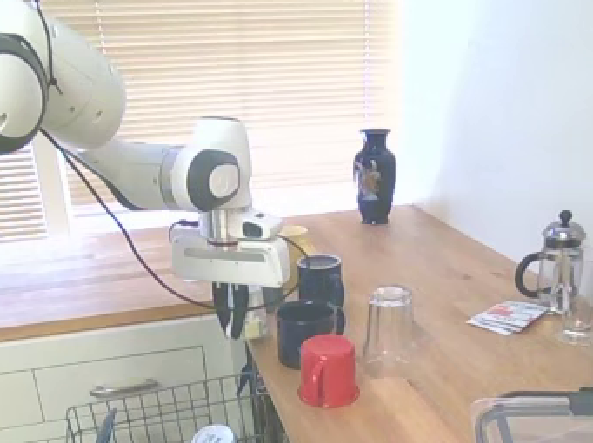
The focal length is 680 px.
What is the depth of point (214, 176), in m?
0.938
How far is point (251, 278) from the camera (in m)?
1.068
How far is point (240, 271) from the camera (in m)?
1.071
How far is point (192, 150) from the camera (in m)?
0.931
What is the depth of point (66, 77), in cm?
69.1
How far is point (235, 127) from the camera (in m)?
0.992
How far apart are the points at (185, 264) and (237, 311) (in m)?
0.114
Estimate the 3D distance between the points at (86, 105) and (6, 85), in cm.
16.2
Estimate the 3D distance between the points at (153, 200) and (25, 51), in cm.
37.7
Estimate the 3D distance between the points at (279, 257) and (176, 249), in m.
0.181
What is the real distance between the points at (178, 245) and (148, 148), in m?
0.183
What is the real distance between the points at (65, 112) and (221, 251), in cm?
40.1
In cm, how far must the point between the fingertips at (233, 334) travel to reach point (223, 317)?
3.7
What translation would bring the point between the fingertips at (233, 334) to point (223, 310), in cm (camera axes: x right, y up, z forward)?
-1.6, 4.0, -2.1
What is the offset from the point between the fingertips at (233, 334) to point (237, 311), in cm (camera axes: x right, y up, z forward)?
0.7, 3.7, -3.1
